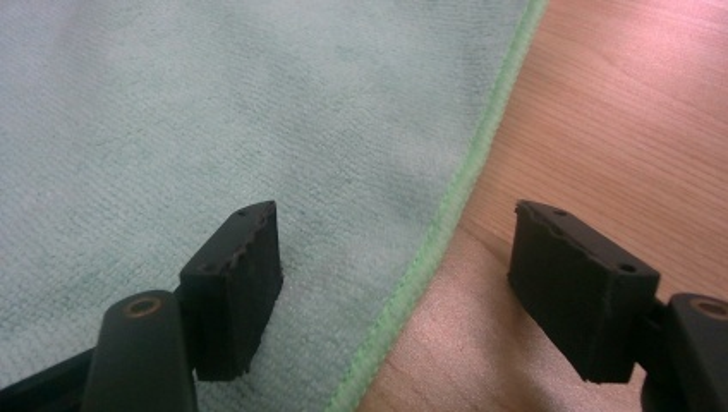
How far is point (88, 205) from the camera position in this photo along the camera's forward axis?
0.358 feet

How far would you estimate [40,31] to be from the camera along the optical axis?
16.2cm

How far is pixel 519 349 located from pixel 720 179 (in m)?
0.09

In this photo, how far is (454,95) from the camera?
139mm

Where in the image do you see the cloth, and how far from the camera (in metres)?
(215, 103), 0.135 metres

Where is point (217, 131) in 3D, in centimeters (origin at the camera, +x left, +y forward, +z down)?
(5.0, 12.7, -2.5)

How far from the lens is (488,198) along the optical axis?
0.12 meters

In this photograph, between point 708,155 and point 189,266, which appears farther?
point 708,155

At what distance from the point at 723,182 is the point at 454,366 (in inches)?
4.25

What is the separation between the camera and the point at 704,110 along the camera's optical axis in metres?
0.13

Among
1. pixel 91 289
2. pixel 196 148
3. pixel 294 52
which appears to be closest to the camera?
pixel 91 289

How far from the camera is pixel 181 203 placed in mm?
108

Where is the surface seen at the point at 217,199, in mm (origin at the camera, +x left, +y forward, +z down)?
(43, 108, -2)

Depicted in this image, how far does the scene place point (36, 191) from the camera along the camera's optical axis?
0.11 m

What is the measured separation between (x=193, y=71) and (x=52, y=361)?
0.353 ft

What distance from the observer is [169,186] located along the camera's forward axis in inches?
4.42

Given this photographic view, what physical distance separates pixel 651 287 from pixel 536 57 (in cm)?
11.5

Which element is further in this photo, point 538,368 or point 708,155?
point 708,155
